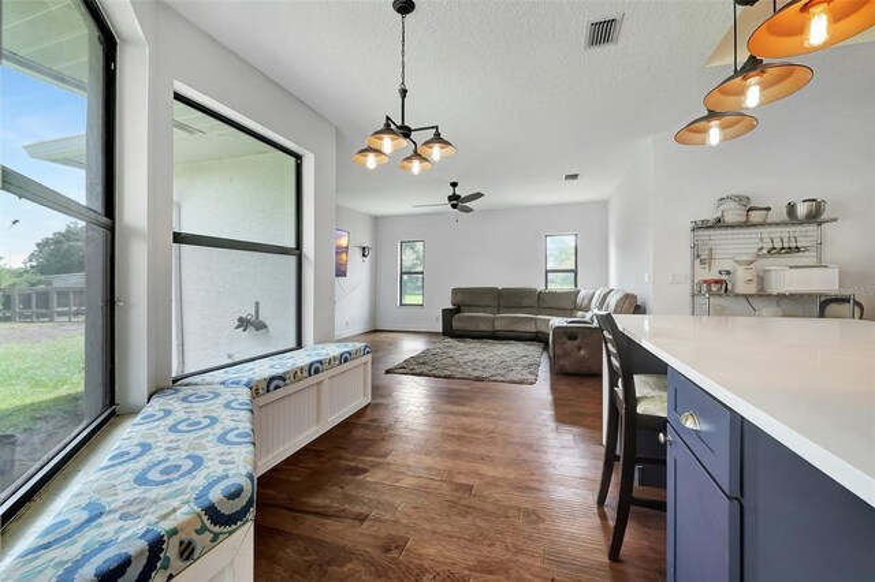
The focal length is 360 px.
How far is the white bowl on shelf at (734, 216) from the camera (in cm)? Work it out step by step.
Opposite edges: (721, 216), (747, 214)
True span ≈ 24.6 cm
Apparent span = √((747 - 721)² + (216 - 214)²) = 26 px
Depth = focal length × true span / apparent span = 360 × 24.6 / 26 = 340.6 cm
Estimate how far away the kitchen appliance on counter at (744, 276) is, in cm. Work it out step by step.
Opposite edges: (744, 254), (744, 294)
True span ≈ 37.4 cm
Apparent span = 294 - 254 = 40 px
Depth = focal length × true span / apparent span = 360 × 37.4 / 40 = 336.6 cm
